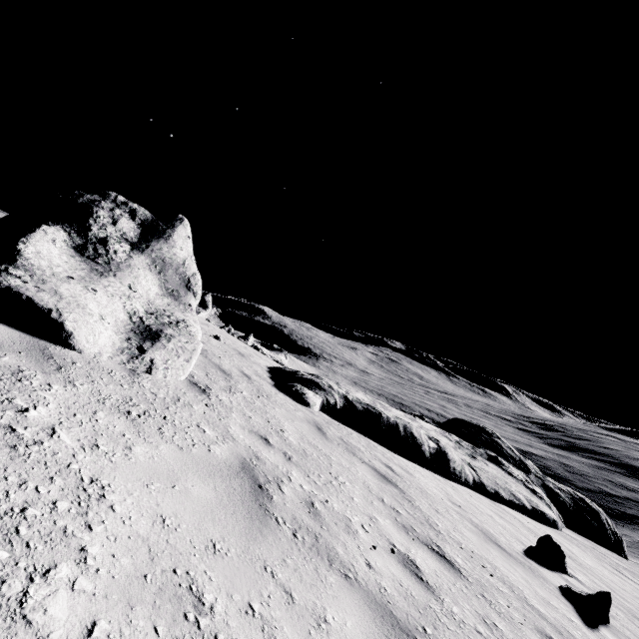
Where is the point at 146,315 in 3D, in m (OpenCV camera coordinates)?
(-2.84, -0.07, 5.23)

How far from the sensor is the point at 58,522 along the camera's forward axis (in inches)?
66.9

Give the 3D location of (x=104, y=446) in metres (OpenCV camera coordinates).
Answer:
(-1.67, 0.99, 2.48)

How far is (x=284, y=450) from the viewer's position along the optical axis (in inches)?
183

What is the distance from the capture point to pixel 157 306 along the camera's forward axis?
18.6 ft

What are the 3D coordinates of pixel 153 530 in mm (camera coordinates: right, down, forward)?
(-1043, 1324, 2004)

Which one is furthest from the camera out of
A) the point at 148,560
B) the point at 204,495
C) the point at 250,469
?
the point at 250,469

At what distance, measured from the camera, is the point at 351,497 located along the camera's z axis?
443 cm

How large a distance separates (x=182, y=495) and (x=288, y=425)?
361 centimetres

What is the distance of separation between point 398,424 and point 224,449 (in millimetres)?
8339

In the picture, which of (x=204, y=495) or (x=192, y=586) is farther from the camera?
(x=204, y=495)

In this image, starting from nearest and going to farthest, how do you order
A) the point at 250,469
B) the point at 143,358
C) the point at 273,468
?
1. the point at 250,469
2. the point at 273,468
3. the point at 143,358

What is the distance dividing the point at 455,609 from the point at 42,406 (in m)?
4.24

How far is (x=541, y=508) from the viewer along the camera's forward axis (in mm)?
13672

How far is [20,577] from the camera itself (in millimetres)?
1376

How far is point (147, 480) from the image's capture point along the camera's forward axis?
2.40 m

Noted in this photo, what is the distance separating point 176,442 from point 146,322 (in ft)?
8.65

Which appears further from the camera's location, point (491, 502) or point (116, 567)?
point (491, 502)

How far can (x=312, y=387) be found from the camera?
33.2ft

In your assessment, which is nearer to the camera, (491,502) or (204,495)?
(204,495)

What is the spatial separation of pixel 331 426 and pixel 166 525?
6.51 meters

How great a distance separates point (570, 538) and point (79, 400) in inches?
712

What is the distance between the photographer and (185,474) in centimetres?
274
